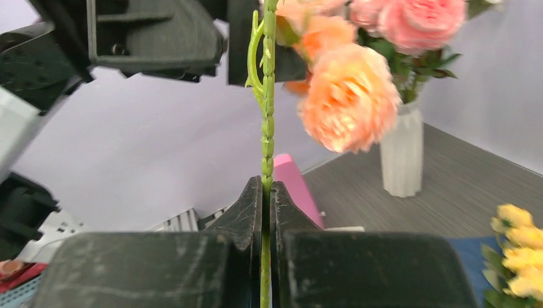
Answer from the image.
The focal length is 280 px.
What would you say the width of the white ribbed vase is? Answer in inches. 3.3 in
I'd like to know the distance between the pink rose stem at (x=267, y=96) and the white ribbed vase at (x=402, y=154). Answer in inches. 20.1 in
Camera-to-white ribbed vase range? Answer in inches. 22.1 in
